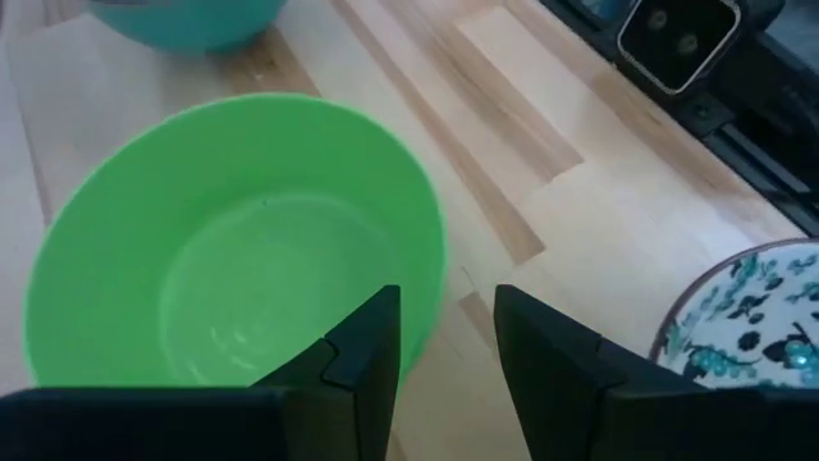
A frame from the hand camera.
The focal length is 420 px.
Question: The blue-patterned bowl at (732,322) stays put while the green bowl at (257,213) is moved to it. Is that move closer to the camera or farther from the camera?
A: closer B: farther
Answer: A

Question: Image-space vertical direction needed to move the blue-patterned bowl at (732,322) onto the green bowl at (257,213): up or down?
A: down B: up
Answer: B

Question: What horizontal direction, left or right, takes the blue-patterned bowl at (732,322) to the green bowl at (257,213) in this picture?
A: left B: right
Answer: A

